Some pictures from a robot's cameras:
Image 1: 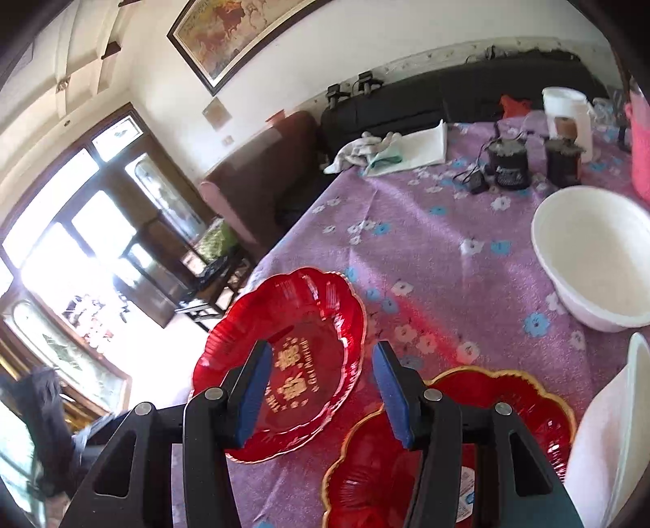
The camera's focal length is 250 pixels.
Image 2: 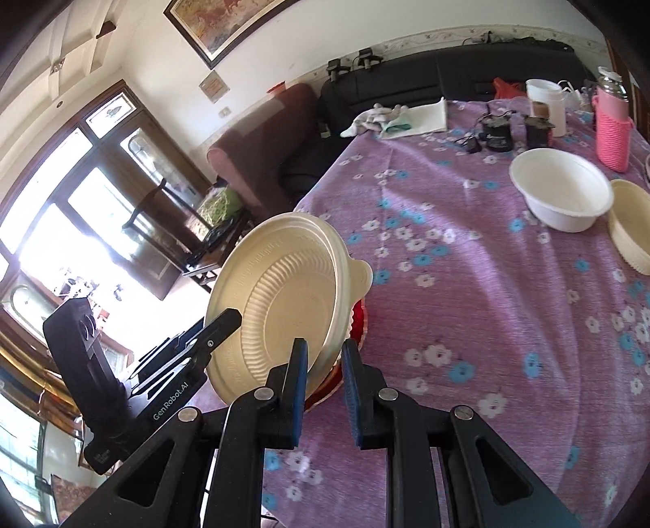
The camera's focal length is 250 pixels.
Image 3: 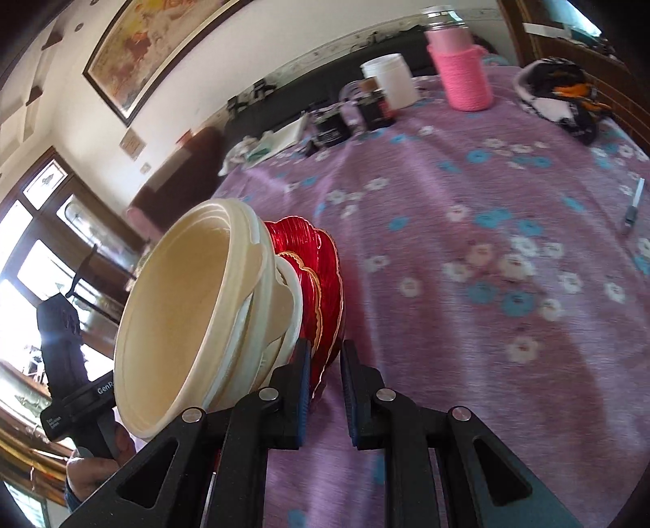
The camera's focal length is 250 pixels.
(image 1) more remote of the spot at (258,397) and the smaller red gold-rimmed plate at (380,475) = the smaller red gold-rimmed plate at (380,475)
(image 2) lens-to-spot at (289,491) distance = 17.9 cm
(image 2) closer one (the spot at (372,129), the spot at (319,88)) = the spot at (372,129)
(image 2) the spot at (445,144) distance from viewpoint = 40.3 cm
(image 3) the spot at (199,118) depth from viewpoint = 153.6 cm
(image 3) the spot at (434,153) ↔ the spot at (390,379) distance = 25.4 cm
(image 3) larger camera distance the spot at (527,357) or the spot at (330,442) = the spot at (330,442)
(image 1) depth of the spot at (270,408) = 22.1 cm
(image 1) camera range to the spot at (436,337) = 18.0 cm
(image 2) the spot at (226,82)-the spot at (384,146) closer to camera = the spot at (384,146)
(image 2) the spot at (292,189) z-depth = 144.5 cm
